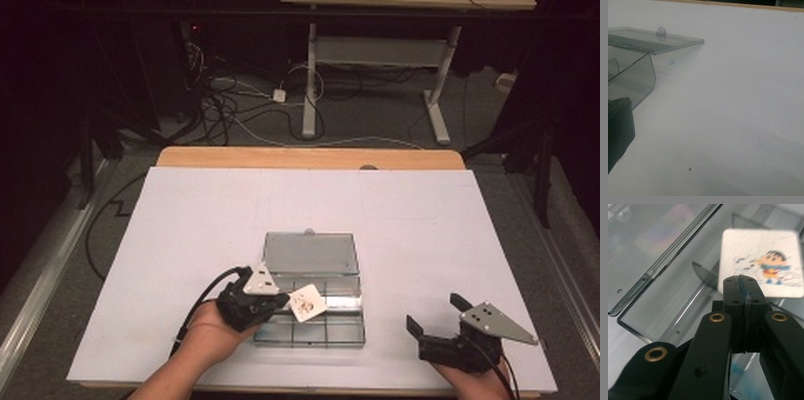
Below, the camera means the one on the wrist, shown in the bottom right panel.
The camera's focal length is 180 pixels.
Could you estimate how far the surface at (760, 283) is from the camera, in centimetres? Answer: Estimated at 11.5 cm.
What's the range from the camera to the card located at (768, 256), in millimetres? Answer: Estimated at 122 mm.
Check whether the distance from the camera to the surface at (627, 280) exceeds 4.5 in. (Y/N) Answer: Y
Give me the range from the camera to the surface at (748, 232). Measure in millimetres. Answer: Depth: 134 mm.
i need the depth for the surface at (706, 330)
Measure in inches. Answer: Close to 2.7 in.
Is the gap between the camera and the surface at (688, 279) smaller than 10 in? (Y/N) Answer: Y
